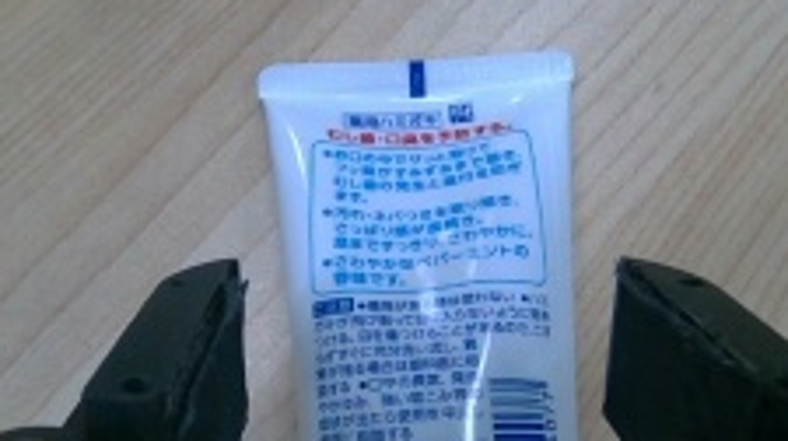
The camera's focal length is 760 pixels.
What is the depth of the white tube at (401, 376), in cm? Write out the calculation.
Real size ≈ 4.8 cm
Edge pixels: (300, 379), (577, 372)
Size in the image = √((577 - 300)² + (379 - 372)²) = 277 px
Depth = focal length × real size / size in the image = 760 × 4.8 / 277 = 13.2 cm
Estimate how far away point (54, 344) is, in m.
0.15
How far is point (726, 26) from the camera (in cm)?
15.7
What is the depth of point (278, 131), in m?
0.15
